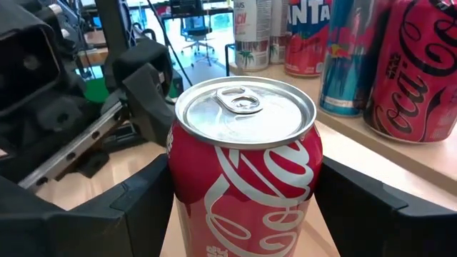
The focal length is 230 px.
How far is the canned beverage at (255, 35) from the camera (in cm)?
36.1
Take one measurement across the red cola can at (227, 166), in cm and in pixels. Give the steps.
Real size ≈ 5.8 cm
Opposite edges: (169, 166), (320, 166)
Size in pixels = 320 - 169 = 151 px
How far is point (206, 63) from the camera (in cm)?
375.0
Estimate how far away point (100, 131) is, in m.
0.161
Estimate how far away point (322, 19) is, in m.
0.295
